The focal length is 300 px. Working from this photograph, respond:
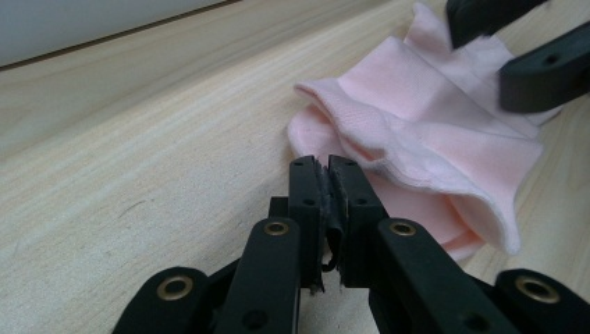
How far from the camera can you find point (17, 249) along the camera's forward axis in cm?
9.0

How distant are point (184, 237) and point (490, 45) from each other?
8.26 inches

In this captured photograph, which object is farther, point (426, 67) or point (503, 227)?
point (426, 67)

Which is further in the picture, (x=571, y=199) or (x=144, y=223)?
(x=571, y=199)

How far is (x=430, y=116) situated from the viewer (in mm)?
143

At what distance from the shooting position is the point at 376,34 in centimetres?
18.1

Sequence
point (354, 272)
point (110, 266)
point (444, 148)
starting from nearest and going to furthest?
point (354, 272) < point (110, 266) < point (444, 148)

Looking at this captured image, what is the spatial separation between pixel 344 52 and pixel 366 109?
68 mm

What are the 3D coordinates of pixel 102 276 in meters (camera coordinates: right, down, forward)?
(-0.058, 0.033, 0.090)

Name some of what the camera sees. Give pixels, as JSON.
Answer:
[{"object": "pink sock", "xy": [425, 146]}]

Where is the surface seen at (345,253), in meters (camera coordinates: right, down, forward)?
(0.012, 0.021, 0.072)

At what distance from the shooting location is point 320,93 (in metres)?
0.114

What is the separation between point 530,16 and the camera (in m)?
0.233

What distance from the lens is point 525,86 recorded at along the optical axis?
9.7 centimetres

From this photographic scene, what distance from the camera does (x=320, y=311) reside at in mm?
96

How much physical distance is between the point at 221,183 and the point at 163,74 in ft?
0.200

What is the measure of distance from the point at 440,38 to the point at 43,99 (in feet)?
0.636

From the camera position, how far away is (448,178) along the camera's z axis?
0.093 m
